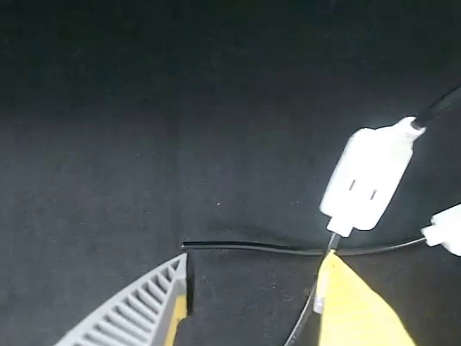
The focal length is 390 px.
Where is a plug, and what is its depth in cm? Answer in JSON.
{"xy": [376, 156], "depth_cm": 18.7}
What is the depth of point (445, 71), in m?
0.208
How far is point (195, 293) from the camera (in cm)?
22.3
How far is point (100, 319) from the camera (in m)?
0.093
